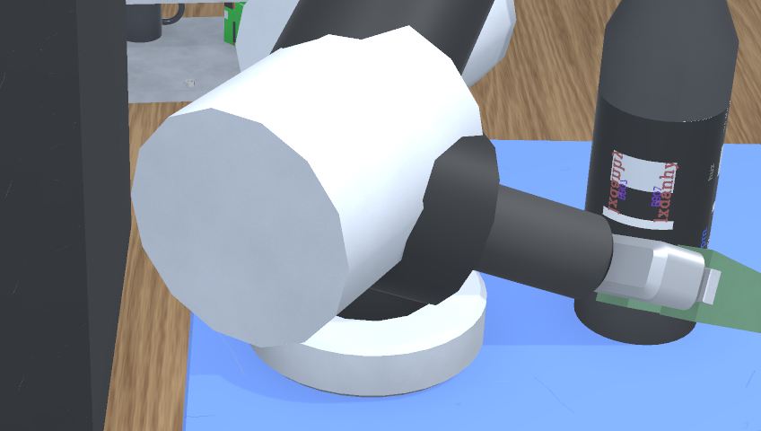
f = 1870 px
The picture puts the surface at (x=364, y=413) at a depth of 1.049 m.
The picture puts the surface at (x=272, y=356) at a depth of 1.072 m.
The picture puts the surface at (x=339, y=331) at a depth of 1.056 m.
The picture puts the surface at (x=153, y=233) at a depth of 0.799 m.
The picture puts the surface at (x=495, y=107) at a depth of 2.821 m.
